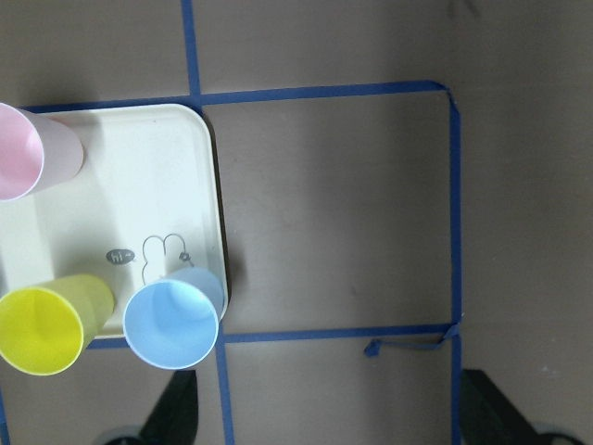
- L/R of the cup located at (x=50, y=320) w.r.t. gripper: left
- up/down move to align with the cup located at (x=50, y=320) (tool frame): down: 5.9 cm
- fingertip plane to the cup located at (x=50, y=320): 23.2 cm
